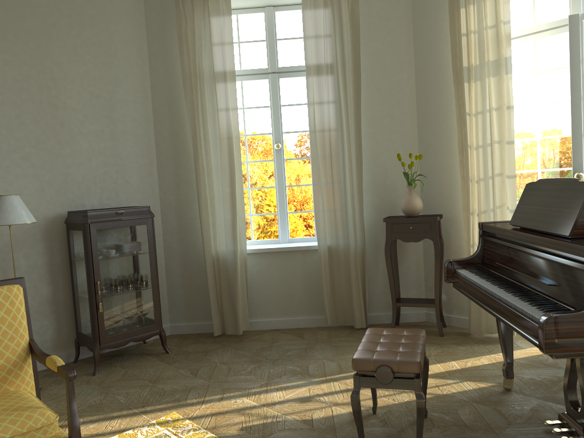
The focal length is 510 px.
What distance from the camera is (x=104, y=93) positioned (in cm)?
486

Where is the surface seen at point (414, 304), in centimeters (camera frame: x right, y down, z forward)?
(116, 81, 481)

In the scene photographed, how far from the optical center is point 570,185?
2.55 meters

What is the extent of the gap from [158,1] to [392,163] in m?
2.89

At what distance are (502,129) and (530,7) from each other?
1173 millimetres

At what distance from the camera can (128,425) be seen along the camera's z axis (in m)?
3.29

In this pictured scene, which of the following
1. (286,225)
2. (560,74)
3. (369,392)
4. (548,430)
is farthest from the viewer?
(286,225)

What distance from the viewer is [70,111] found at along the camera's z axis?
15.2ft

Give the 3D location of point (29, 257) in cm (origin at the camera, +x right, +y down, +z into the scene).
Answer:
(-229, 34, 441)

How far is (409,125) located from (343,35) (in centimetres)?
111

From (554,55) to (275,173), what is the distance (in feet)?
9.36

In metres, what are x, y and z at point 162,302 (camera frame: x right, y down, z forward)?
(-1.36, 0.87, 5.29)

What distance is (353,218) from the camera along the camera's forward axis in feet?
16.4

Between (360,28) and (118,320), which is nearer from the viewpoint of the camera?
(118,320)

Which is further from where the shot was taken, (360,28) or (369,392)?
(360,28)

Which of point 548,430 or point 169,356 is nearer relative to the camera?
point 548,430

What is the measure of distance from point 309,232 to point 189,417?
2630 mm

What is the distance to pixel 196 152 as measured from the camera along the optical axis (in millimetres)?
4987

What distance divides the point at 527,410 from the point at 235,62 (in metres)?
4.23

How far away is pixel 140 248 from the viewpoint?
4.54m

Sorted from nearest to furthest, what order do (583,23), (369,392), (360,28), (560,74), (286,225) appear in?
(369,392)
(583,23)
(560,74)
(360,28)
(286,225)

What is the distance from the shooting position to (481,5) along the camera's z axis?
14.3ft

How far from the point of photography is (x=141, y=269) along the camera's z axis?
4.54 m
